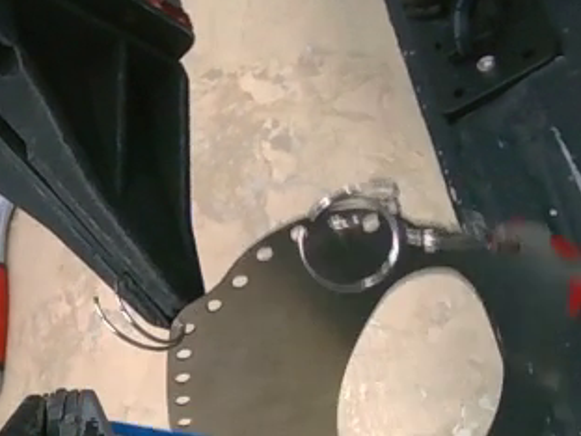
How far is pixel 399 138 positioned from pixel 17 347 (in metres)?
0.362

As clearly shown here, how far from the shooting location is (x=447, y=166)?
1.621 feet

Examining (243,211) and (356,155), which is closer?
(356,155)

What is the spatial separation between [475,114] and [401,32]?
0.304ft

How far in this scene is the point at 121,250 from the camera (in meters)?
0.203

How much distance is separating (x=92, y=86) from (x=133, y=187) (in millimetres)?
31

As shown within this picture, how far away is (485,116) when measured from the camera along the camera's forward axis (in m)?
0.493

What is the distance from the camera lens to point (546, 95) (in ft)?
1.554

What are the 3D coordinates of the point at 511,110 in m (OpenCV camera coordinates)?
(0.116, -0.058, 0.484)

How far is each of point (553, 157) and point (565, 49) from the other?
0.210 ft

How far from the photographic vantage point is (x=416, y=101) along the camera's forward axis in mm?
530

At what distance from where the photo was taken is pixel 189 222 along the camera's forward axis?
0.730 ft

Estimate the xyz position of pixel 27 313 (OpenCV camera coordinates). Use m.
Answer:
(-0.229, 0.083, 0.672)

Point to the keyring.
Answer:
(138, 336)

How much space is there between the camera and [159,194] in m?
0.219

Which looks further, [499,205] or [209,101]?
[209,101]

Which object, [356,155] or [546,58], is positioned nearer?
[546,58]

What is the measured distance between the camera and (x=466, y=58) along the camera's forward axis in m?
0.506
